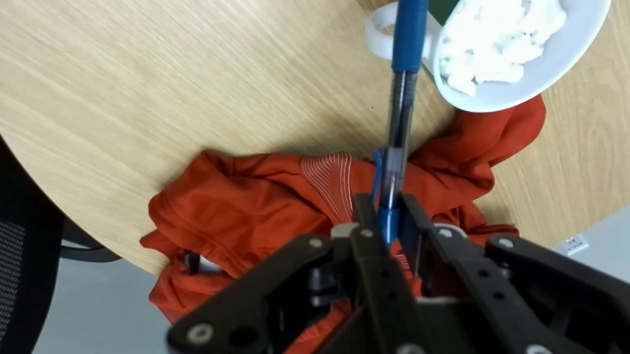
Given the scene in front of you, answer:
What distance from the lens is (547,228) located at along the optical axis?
63.2 cm

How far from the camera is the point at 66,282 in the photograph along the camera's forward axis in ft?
3.58

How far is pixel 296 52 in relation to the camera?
1.025 ft

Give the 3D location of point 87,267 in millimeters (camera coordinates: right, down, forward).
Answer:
(-712, 282, 1136)

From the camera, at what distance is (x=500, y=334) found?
0.244ft

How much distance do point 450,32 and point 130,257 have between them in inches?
16.99

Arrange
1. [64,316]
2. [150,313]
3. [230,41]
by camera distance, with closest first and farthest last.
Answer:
[230,41] → [64,316] → [150,313]

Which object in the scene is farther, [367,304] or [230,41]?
[230,41]

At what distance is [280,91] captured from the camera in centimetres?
33.7

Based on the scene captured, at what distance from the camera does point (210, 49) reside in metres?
0.30

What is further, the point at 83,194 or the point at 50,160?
the point at 83,194

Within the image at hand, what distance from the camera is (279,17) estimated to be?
0.29m

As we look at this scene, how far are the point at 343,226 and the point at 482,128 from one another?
0.921 ft

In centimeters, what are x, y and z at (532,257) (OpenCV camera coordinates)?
(6.7, 2.5, 11.1)

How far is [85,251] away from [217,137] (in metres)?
0.38

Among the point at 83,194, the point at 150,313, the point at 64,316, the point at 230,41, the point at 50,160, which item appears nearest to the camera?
the point at 230,41

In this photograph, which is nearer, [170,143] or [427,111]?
[170,143]

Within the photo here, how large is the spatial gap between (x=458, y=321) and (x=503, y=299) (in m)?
0.01

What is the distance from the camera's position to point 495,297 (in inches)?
3.45

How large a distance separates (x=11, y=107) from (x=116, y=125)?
0.243 ft

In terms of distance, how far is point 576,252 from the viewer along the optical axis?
1.22 m

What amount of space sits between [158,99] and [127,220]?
0.16m

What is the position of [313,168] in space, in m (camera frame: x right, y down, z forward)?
(-0.001, -0.008, 0.340)
